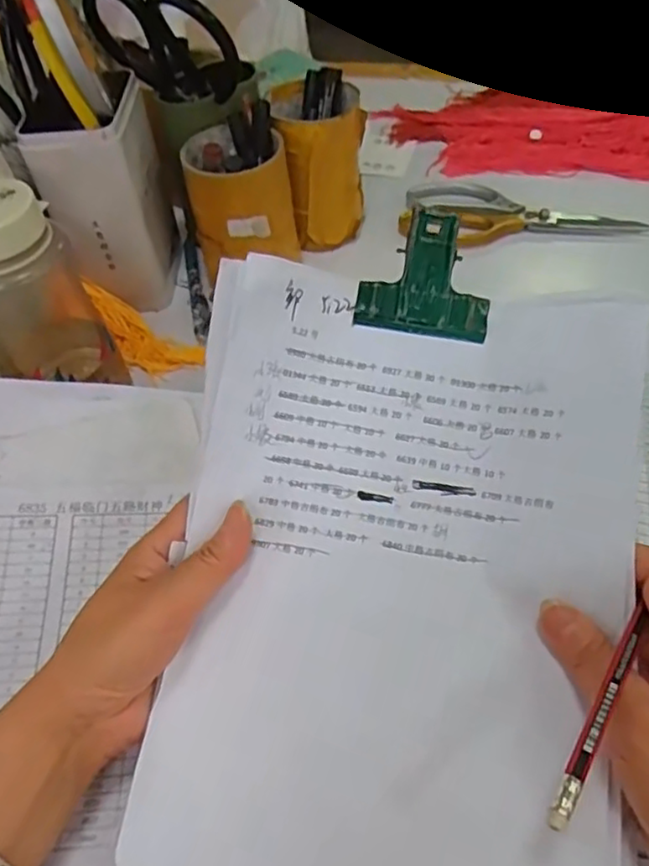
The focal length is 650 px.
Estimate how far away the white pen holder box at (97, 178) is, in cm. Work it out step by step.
Edges: (81, 129), (160, 310)
Physical span ~ 16.6 cm
Span in pixels = sqrt((160 - 81)**2 + (310 - 129)**2) = 197 px
Distance from the camera = focal length * physical span / span in pixels = 650 * 16.6 / 197 = 54.8 cm
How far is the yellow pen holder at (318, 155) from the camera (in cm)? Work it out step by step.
Edges: (300, 79), (337, 248)
Physical span ~ 15.6 cm
Span in pixels = sqrt((337 - 300)**2 + (248 - 79)**2) = 173 px
Distance from the camera = focal length * physical span / span in pixels = 650 * 15.6 / 173 = 58.6 cm
